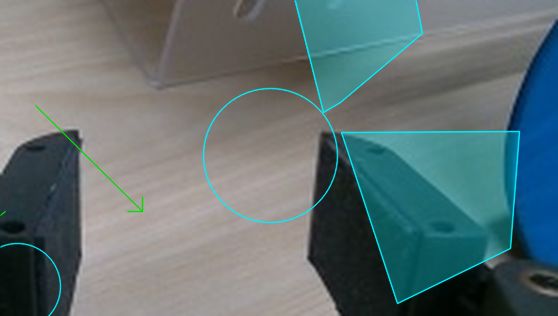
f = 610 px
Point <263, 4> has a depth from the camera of 21.2 cm.
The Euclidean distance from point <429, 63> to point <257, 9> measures 10.2 cm.
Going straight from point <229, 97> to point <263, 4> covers 3.6 cm.
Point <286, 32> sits 23.2 cm from the camera.
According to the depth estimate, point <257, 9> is 21.2 cm from the camera.
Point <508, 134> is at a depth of 22.0 cm.
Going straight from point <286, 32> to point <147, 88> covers 5.5 cm.
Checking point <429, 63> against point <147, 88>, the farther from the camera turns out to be point <429, 63>.
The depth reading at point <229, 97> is 22.8 cm.
